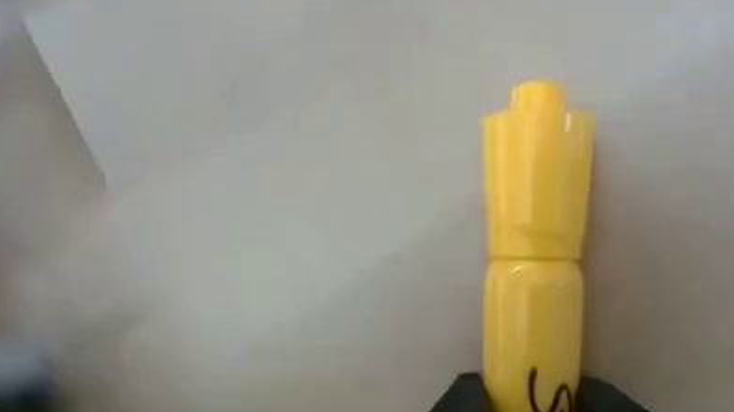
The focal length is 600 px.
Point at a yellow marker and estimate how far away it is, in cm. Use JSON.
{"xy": [536, 132], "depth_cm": 9.3}
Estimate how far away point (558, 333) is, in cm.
9.2
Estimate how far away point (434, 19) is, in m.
0.108
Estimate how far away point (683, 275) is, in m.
0.097
